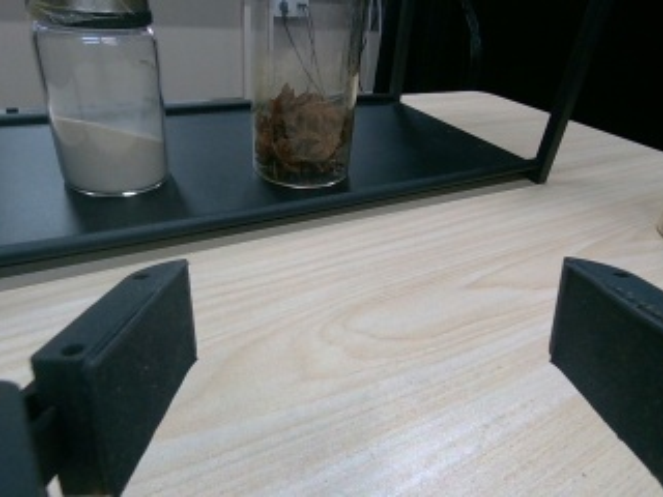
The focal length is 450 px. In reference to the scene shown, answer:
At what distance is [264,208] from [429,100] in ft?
1.216

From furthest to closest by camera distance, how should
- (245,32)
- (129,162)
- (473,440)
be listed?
(245,32), (129,162), (473,440)

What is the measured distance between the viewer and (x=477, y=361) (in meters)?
0.180

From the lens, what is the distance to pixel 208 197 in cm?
26.3

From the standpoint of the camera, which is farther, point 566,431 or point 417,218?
point 417,218

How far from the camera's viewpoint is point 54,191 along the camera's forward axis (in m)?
0.252

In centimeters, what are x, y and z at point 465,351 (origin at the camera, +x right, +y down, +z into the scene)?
(5.5, 4.2, 18.4)

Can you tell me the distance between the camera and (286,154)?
10.80 inches

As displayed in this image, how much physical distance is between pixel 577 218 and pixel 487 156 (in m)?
0.091

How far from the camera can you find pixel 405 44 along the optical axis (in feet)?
1.492

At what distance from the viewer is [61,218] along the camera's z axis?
22.9 cm

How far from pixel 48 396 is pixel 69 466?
12 mm

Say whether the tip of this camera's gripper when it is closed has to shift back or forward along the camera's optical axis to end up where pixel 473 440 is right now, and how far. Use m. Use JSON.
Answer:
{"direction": "forward", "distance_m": 0.035}

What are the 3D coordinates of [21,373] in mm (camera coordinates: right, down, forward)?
(-107, 44, 156)

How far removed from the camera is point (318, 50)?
24.2 centimetres

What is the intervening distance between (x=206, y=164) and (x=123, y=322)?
0.245 metres

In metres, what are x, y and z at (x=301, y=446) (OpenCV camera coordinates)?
(-0.009, 0.063, 0.142)

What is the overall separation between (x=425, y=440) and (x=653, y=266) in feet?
0.644

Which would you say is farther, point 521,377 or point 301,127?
point 301,127

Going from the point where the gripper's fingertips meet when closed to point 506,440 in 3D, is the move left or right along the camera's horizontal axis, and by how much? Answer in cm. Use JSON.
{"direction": "right", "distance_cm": 4.8}

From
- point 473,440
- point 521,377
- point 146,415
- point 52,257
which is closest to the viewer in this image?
point 146,415

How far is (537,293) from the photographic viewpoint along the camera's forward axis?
223 millimetres

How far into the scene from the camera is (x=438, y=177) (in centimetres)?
30.1

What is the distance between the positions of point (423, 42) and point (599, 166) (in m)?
1.113

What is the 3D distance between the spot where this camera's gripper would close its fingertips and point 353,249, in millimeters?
130

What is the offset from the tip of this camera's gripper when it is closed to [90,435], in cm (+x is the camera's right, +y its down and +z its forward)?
(-4.6, 1.9, -4.9)

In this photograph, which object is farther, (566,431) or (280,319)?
(280,319)
